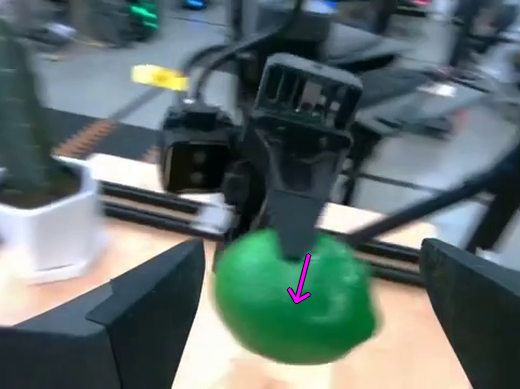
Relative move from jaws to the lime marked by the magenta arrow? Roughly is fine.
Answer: To get to the lime marked by the magenta arrow: 3 mm to the left, 36 mm down and 28 mm forward.
